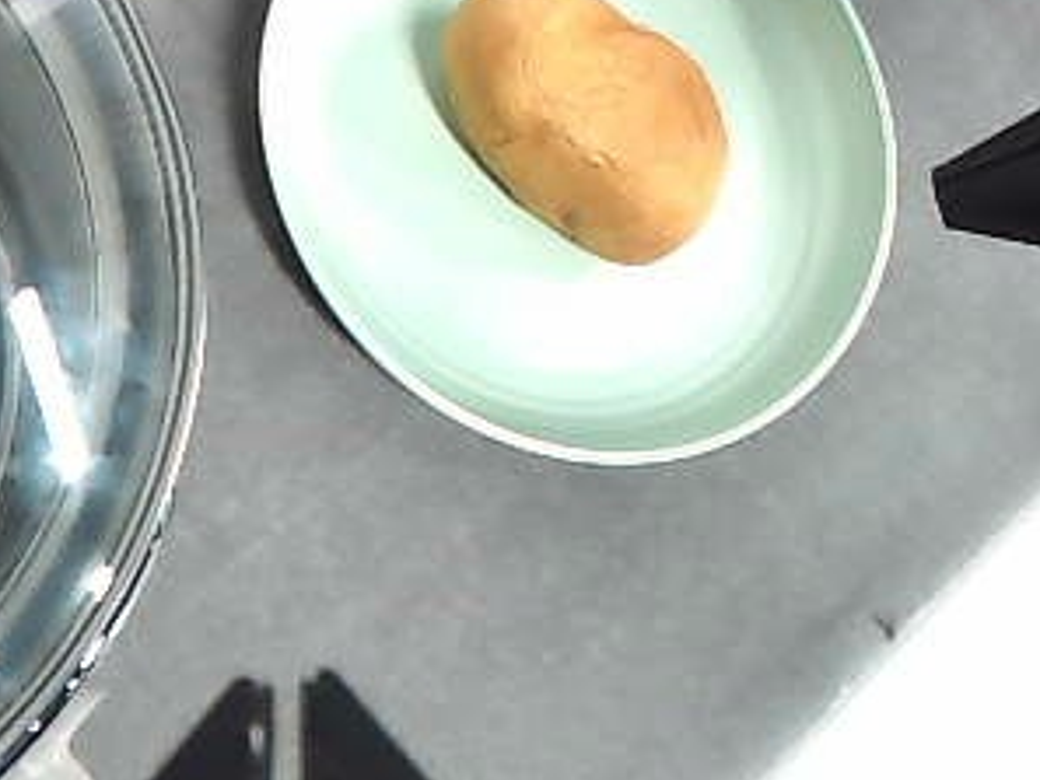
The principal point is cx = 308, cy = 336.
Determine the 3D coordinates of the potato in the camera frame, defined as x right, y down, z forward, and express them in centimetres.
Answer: (7.7, -6.6, 45.2)
